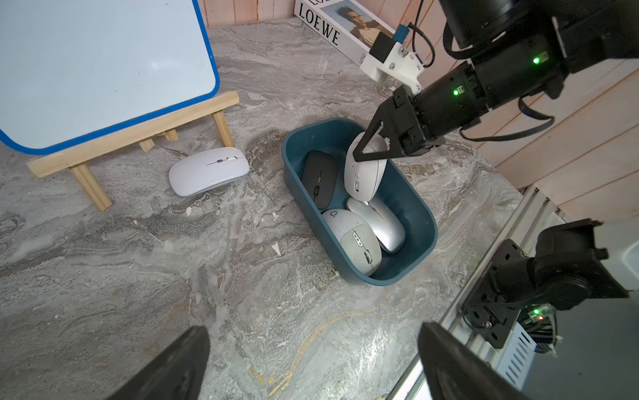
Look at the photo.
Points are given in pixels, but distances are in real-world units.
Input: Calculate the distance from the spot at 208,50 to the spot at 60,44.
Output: approximately 12.7 cm
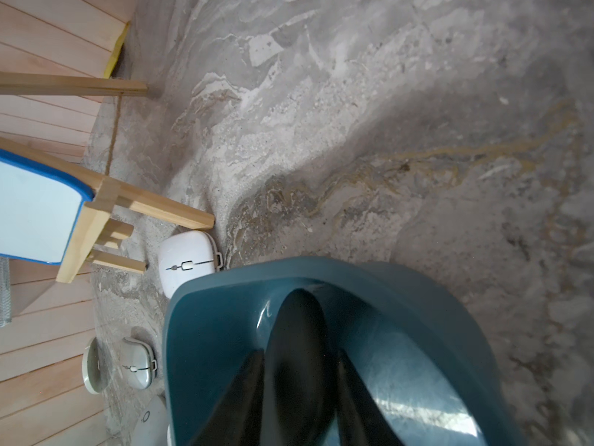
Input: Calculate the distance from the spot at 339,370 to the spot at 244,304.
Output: approximately 9.7 cm
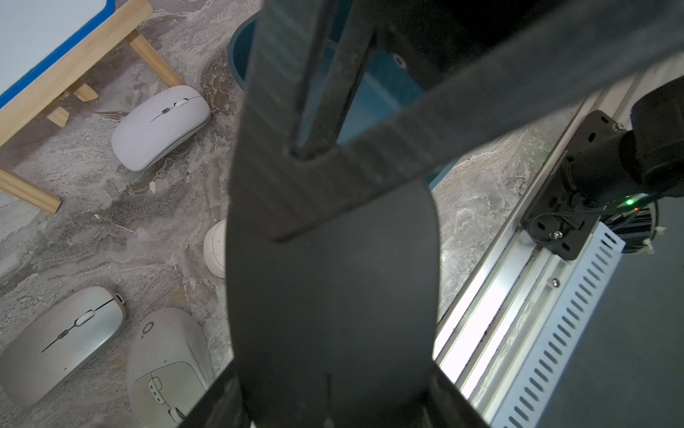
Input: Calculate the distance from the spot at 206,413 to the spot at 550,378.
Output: approximately 35.5 cm
